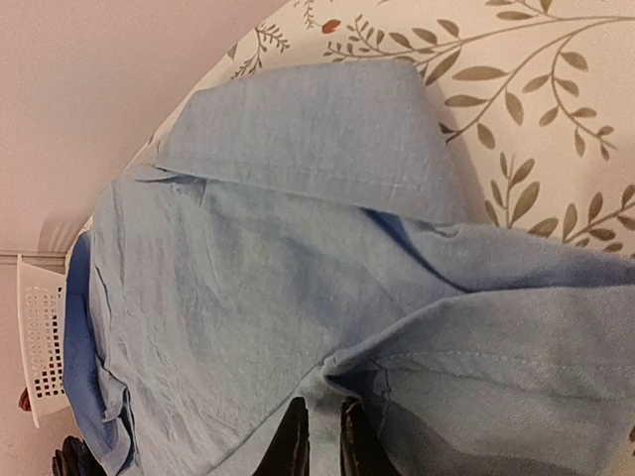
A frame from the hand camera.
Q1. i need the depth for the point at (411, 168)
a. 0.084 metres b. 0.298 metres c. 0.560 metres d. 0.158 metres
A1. a.

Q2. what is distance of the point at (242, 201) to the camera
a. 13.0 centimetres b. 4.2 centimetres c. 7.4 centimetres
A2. a.

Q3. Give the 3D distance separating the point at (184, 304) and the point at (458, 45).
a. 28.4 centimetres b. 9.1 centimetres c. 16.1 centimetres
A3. c.

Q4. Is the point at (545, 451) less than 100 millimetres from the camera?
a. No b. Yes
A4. b.

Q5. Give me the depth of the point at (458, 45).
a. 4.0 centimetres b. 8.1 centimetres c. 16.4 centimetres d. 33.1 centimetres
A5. b.

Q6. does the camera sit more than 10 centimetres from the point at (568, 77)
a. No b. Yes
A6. a.

